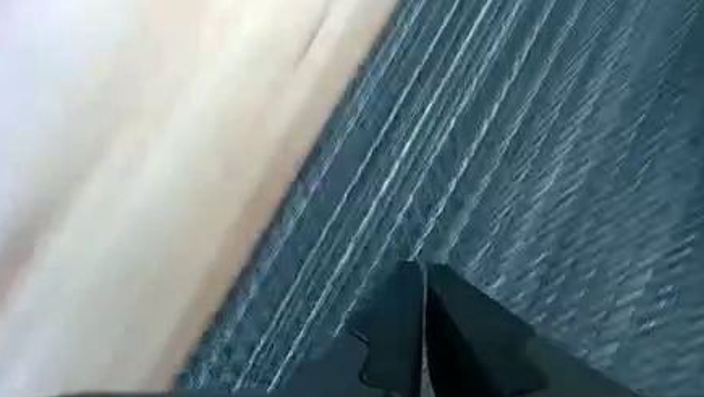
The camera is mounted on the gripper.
Q: Range to the spot at (25, 240)? A rough figure will do.
A: approximately 5 in
Q: Range to the spot at (426, 240)? A rough figure will do.
A: approximately 5 in
Q: Range to the spot at (39, 318)? A rough figure will do.
A: approximately 5 in
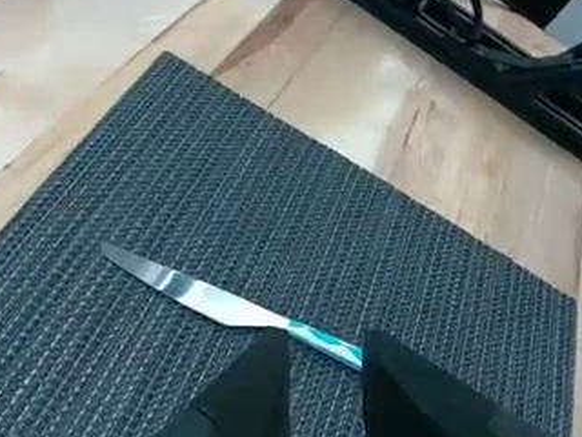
Q: Range to the spot at (133, 346)? A rough figure will do.
A: approximately 12 in
Q: Range to the spot at (304, 175)? A rough figure will do.
A: approximately 16 in
Q: Range to the spot at (499, 152)? A rough figure will do.
A: approximately 21 in
